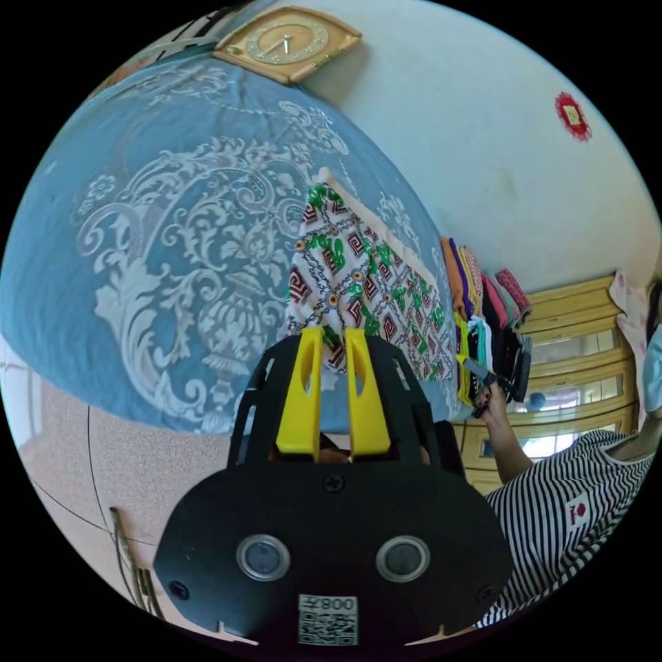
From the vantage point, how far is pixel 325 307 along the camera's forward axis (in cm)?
30.4

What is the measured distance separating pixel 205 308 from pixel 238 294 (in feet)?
0.150

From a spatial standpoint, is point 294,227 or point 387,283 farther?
point 387,283

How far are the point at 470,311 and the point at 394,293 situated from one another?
78.9 cm

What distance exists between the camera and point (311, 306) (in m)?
0.287

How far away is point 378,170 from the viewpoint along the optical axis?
606mm

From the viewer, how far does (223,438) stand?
2.287 ft

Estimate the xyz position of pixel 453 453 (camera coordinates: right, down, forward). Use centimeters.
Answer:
(44.0, 42.5, 54.4)

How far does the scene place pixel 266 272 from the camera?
25.9 cm

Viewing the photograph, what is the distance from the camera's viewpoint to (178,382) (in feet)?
0.530

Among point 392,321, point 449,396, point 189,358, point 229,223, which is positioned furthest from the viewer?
point 449,396

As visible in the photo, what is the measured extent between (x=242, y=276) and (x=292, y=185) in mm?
236

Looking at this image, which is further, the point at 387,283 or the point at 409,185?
the point at 409,185

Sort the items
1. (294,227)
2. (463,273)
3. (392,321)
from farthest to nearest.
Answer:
(463,273)
(392,321)
(294,227)

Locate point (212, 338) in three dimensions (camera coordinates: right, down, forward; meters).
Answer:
(-0.137, 0.002, 0.195)

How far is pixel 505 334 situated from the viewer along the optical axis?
1.142m

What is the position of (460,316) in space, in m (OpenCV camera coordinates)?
(0.742, -0.117, 0.976)

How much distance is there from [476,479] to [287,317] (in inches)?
93.68

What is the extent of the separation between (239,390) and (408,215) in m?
0.915

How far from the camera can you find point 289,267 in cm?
28.8

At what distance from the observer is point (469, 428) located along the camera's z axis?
62.99 inches

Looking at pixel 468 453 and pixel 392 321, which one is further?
pixel 468 453
